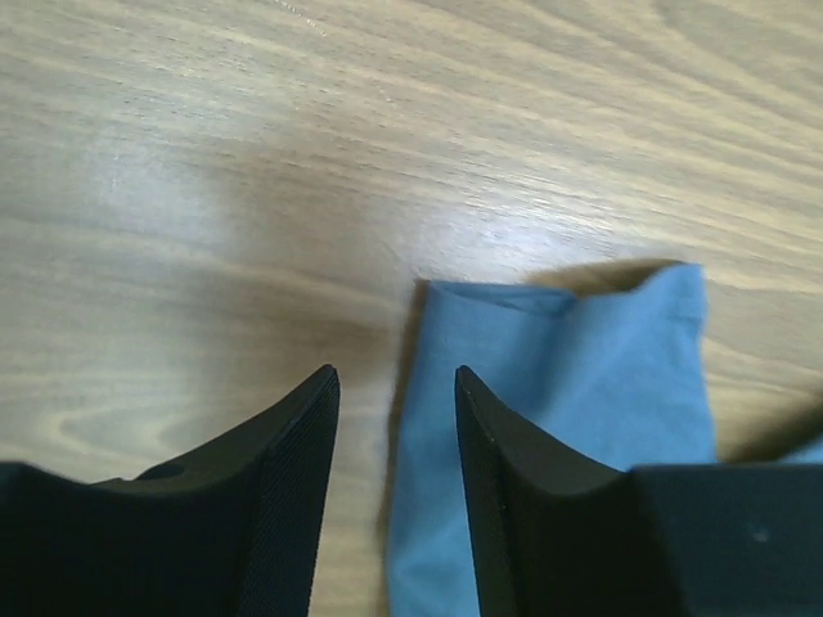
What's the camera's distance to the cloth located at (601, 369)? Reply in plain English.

Relative to the camera, the cloth located at (601, 369) sits at a depth of 18.8 centimetres.

